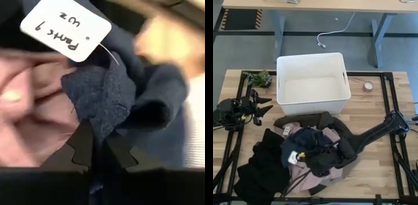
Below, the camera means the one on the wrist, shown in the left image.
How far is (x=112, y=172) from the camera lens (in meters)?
0.076

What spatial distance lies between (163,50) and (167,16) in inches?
4.06

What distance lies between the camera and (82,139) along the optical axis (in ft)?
0.264

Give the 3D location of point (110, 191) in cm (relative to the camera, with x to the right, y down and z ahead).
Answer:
(0.3, 3.8, 8.0)

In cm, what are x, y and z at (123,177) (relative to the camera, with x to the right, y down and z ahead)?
(0.7, 2.6, 6.5)

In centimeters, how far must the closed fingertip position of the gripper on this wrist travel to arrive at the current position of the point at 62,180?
7.6

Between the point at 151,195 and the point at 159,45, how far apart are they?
474 mm

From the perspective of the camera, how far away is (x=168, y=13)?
51.3cm

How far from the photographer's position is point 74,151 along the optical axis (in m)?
0.070

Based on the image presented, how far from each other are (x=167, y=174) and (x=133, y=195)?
2.1cm

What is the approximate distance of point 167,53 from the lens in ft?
1.595

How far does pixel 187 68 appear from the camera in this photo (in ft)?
1.680

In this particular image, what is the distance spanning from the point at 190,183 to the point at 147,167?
0.025m

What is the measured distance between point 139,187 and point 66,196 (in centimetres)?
2.6

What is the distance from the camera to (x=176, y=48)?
50.7 cm

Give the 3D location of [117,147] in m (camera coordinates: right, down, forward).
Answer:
(0.006, 0.018, 0.077)

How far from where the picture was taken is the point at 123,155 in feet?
0.230

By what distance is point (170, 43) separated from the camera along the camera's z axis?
498 millimetres
